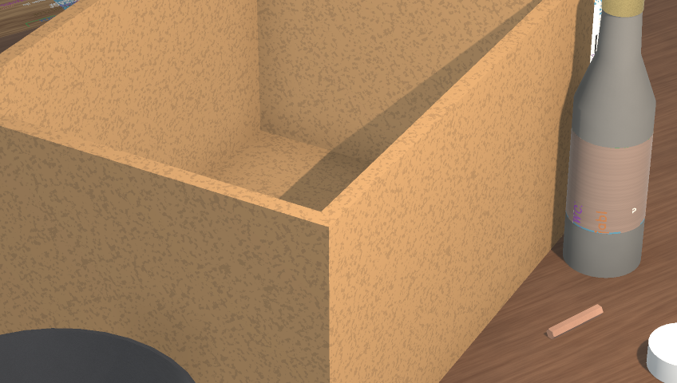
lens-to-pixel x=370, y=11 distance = 1.57 metres
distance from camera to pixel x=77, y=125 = 1.43 metres
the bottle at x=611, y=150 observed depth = 1.44 metres
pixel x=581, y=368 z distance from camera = 1.41 metres
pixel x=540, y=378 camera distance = 1.40 metres
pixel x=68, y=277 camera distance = 1.30 metres
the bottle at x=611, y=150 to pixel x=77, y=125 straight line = 0.39 metres
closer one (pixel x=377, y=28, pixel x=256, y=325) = pixel x=256, y=325
